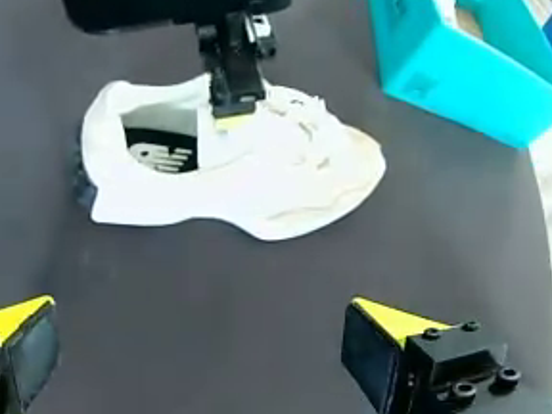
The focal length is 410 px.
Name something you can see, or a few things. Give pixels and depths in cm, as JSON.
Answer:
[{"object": "shoe", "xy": [301, 179], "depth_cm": 33.9}]

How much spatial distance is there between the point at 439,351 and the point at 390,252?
0.361m

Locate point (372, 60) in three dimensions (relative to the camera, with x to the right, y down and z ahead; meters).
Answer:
(0.146, -0.205, 0.546)

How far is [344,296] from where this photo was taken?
15.16 inches

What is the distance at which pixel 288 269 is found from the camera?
0.375 m

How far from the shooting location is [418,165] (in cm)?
49.1

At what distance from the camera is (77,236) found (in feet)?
1.033

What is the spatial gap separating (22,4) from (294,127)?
37.4cm

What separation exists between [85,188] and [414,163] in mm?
382

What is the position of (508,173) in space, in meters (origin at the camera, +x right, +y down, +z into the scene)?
(0.373, -0.041, 0.565)

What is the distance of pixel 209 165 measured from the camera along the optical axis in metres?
0.286

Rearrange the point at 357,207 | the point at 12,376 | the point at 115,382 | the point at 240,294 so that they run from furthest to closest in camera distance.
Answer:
the point at 357,207 > the point at 240,294 > the point at 115,382 > the point at 12,376

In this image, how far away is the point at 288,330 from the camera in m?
0.352

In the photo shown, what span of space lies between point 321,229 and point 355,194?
0.052m

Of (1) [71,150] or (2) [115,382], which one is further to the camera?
(1) [71,150]

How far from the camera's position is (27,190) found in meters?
0.311

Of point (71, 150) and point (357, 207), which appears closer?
point (71, 150)

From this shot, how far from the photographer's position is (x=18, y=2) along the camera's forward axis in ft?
1.243
